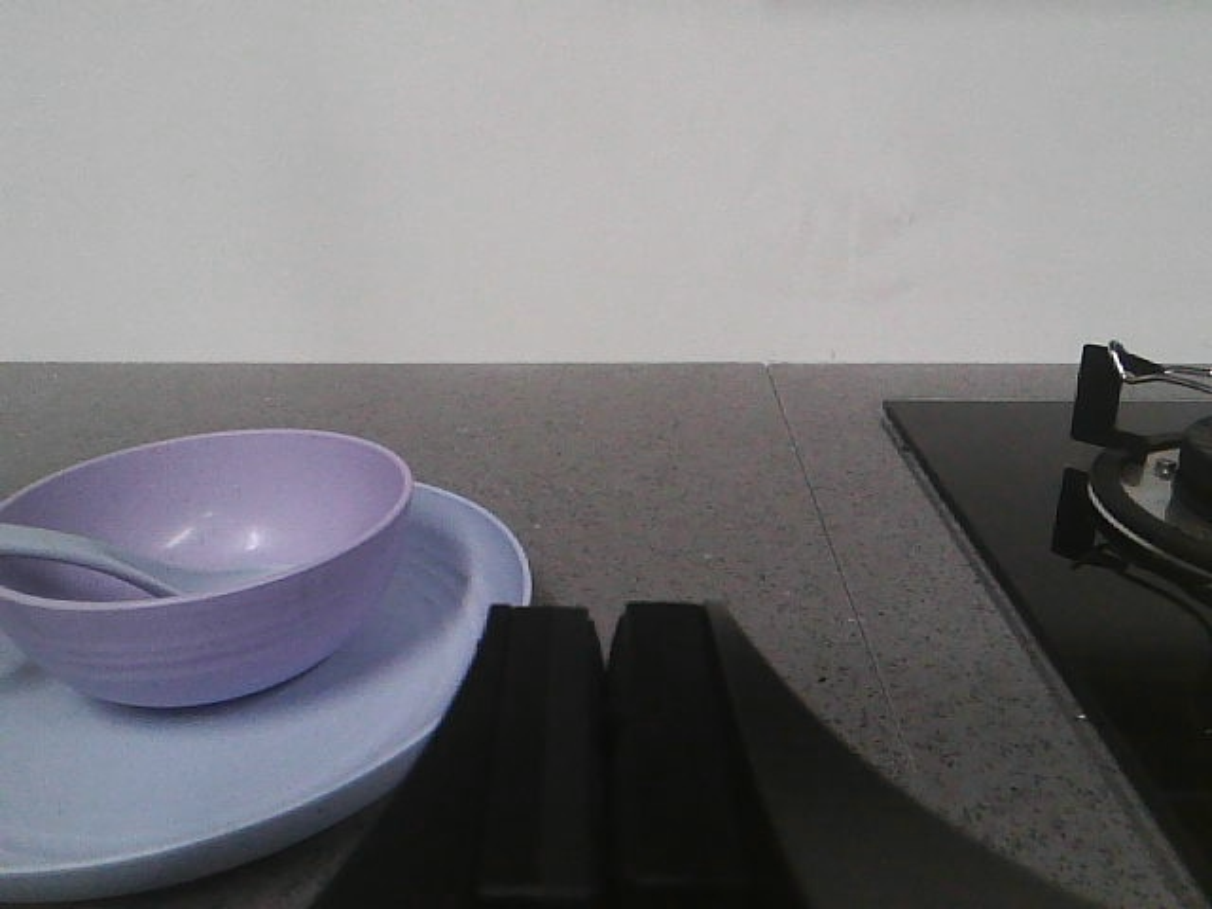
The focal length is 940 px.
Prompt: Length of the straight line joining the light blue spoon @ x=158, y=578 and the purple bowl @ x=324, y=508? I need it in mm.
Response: ~69 mm

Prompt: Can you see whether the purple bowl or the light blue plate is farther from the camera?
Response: the purple bowl

